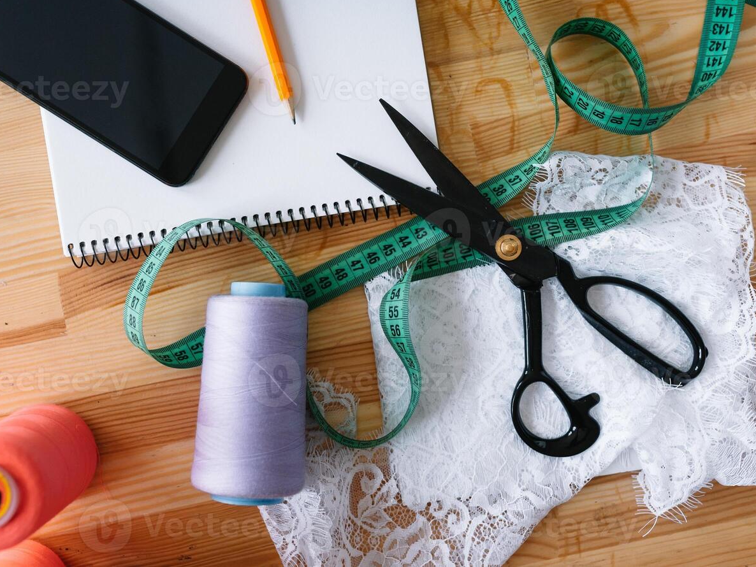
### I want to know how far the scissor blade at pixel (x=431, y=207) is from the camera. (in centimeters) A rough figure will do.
47 centimeters.

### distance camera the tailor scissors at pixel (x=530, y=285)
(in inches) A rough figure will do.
19 inches.

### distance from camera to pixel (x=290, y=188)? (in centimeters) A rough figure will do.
49 centimeters.

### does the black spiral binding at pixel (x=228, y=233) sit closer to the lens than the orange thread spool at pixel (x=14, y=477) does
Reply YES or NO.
NO.

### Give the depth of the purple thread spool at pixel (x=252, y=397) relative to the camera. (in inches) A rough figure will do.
18 inches.

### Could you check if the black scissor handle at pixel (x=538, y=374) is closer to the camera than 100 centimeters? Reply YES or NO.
YES.

